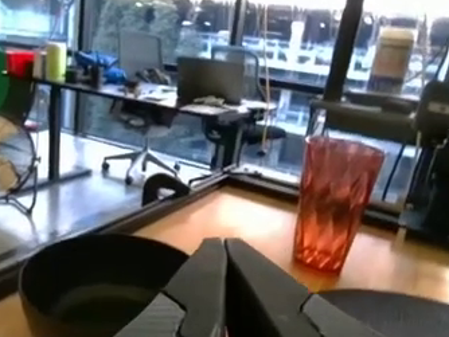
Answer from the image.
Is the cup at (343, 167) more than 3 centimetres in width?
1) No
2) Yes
2
